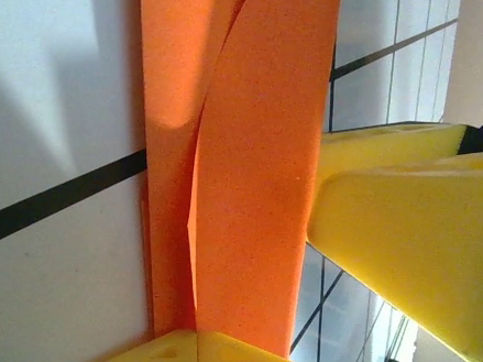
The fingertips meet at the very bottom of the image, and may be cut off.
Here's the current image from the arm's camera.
[request] How big a vertical shift, in the tool frame, aims the gripper at the sheet located at column 254, row 149? Reply in plain English.
[reply] You need 42 millimeters up.
[request] How far into the scene is the sheet located at column 254, row 149, counting from the camera? Reply in plain English.
[reply] Close to 88 millimeters.
[request] Relative to the hand, does the sheet located at column 254, row 149 fall on the left or right? Reply in plain English.
[reply] Right, that's it.
